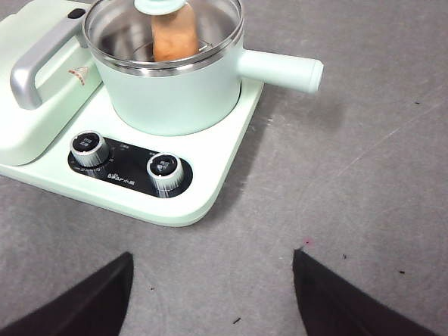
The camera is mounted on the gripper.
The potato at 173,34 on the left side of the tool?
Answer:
Yes.
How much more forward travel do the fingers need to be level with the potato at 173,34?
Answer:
26.1 cm.
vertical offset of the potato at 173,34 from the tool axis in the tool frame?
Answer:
Up: 8.4 cm.
